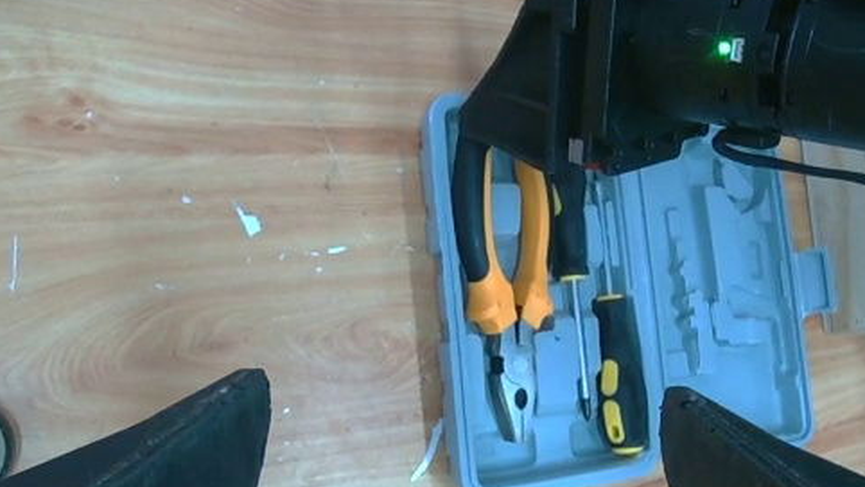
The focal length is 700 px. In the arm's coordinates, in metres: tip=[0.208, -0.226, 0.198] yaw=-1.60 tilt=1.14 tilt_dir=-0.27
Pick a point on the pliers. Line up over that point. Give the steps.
Pliers: pixel (508, 311)
Going straight down, the gripper lands at: (271, 422)
Gap right in the picture ≈ 0.103 m
Gap up in the picture ≈ 0.057 m
Picture right, in the arm's axes = (cos(yaw), sin(yaw)) = (cos(-1.60), sin(-1.60)) = (-0.029, -1.000)
Picture up, in the arm's axes = (-sin(yaw), cos(yaw)) = (1.000, -0.029)
Move = gap right · picture right + gap up · picture up = 0.103 · (-0.029, -1.000) + 0.057 · (1.000, -0.029) = (0.054, -0.105) m
Goal = tip + move = (0.208, -0.226) + (0.054, -0.105) = (0.262, -0.331) m
Length of the move = √(0.054² + (-0.105)²) = 0.118 m
Lined up before the move (within 0.02 m)? 0.118 ≥ 0.02, so no
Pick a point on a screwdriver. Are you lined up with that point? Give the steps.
Screwdriver: pixel (620, 383)
Going straight down, the gripper lands at: (271, 422)
Gap right in the picture ≈ 0.174 m
Gap up in the picture ≈ 0.027 m
Picture right, in the arm's axes = (cos(yaw), sin(yaw)) = (cos(-1.60), sin(-1.60)) = (-0.029, -1.000)
Picture up, in the arm's axes = (-sin(yaw), cos(yaw)) = (1.000, -0.029)
Move = gap right · picture right + gap up · picture up = 0.174 · (-0.029, -1.000) + 0.027 · (1.000, -0.029) = (0.022, -0.175) m
Goal = tip + move = (0.208, -0.226) + (0.022, -0.175) = (0.230, -0.401) m
Length of the move = √(0.022² + (-0.175)²) = 0.176 m
Lined up (within 0.02 m)? 0.176 ≥ 0.02, so no
